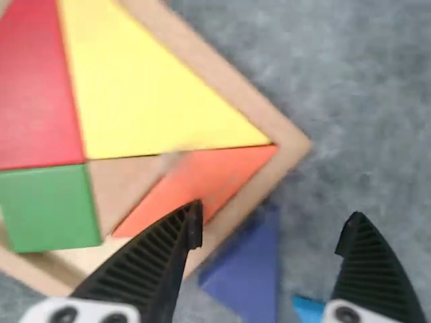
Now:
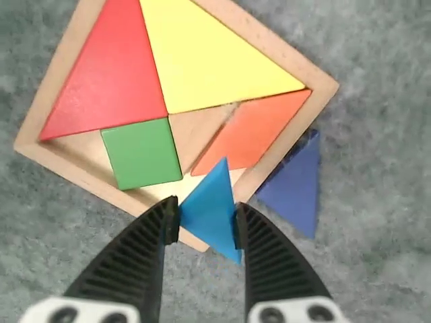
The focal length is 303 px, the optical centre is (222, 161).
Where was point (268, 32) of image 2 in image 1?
[227, 69]
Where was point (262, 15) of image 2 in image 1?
[225, 47]
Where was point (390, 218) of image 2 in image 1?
hidden
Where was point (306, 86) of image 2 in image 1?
[272, 141]
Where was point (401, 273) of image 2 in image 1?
out of view
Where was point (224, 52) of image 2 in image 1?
[168, 87]
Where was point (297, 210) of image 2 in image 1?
[249, 293]
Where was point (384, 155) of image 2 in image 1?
hidden
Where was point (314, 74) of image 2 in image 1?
[282, 128]
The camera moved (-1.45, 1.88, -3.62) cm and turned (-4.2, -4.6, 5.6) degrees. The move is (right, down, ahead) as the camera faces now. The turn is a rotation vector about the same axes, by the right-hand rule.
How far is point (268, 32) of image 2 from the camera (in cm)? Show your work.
In image 1: (227, 69)
Lens distortion: small
Without the rotation = (227, 69) rotated by (4.2, 4.6, -5.6) degrees = (241, 43)
Parallax in x = 241 - 268 = -27 px
Pixels from centre = 241 - 222 = 19 px
Depth = (focal length * move right - pixels from centre * move ahead) / parallax = (303 * (-1.45) - 19 * (-3.62)) / (-27) = (-439.35 - (-68.78)) / (-27) = -370.57 / (-27) = 13.7 cm
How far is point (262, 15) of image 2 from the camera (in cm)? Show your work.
In image 1: (225, 47)
Lens distortion: small
Without the rotation = (225, 47) rotated by (4.2, 4.6, -5.6) degrees = (237, 20)
Parallax in x = 237 - 262 = -25 px
Pixels from centre = 237 - 222 = 15 px
Depth = (focal length * move right - pixels from centre * move ahead) / parallax = (303 * (-1.45) - 15 * (-3.62)) / (-25) = (-439.35 - (-54.3)) / (-25) = -385.05 / (-25) = 15.4 cm
